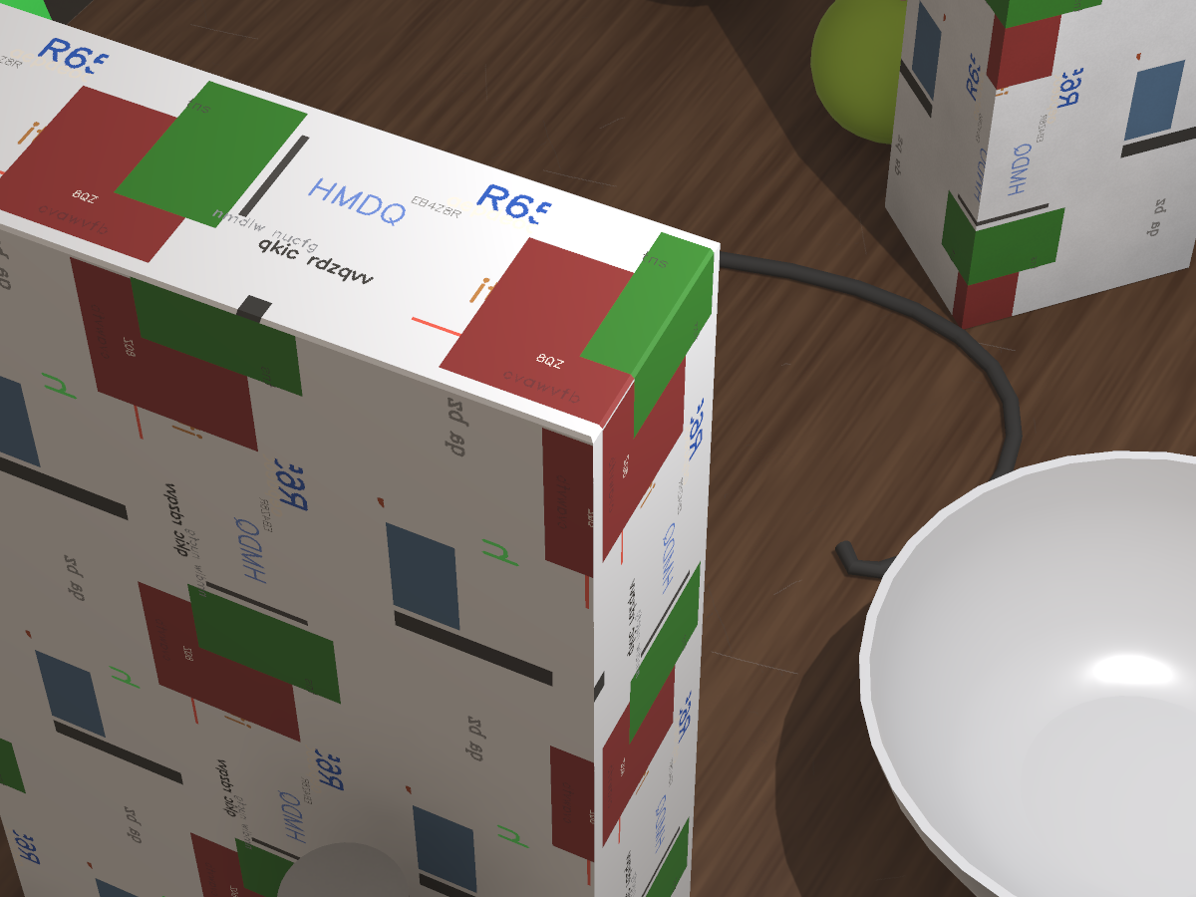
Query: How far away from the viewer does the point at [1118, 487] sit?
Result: about 83.4 cm
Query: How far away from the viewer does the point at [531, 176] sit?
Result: about 99.5 cm
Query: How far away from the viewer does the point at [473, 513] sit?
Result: about 54.1 cm
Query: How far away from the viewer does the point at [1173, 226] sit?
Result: about 94.3 cm
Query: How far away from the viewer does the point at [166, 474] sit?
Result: about 58.2 cm
